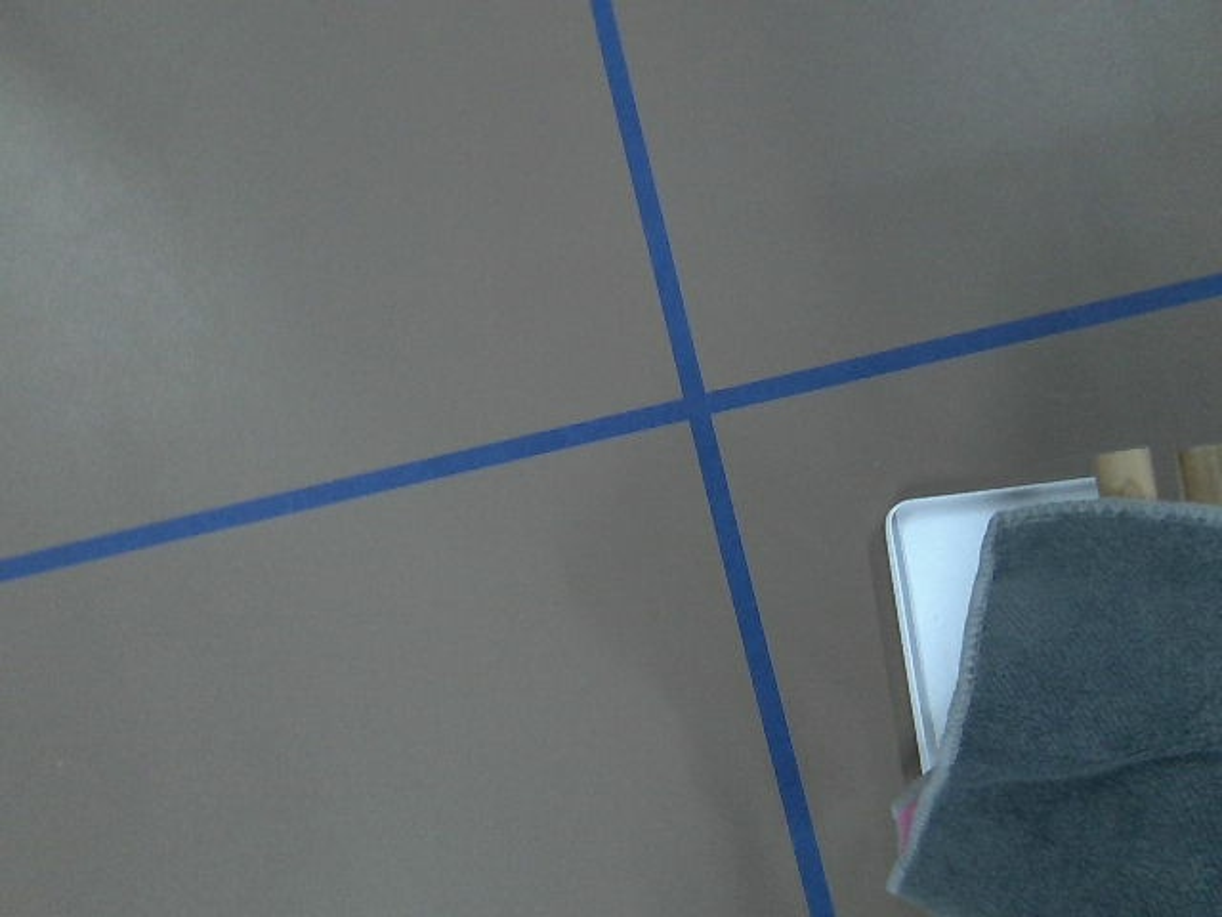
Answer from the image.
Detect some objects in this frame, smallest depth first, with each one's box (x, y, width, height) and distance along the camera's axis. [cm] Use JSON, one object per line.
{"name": "dark gray towel", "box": [890, 501, 332, 416], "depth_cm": 24.6}
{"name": "wooden cylinder", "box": [1094, 447, 63, 54], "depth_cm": 25.3}
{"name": "white tray", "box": [886, 478, 212, 294], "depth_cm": 38.3}

